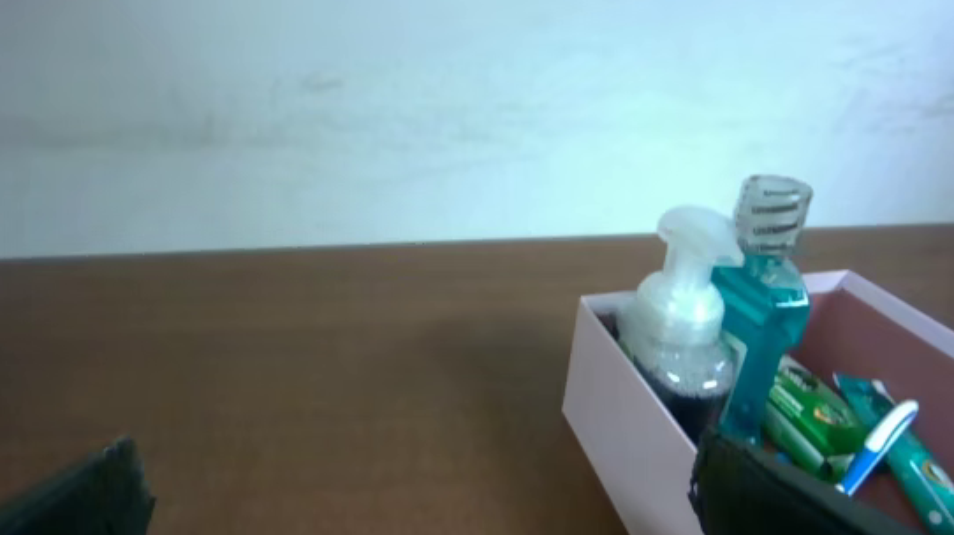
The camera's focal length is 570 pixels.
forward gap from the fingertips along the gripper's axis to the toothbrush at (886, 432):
17 cm
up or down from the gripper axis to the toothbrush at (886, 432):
down
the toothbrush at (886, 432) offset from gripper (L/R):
right: 25 cm
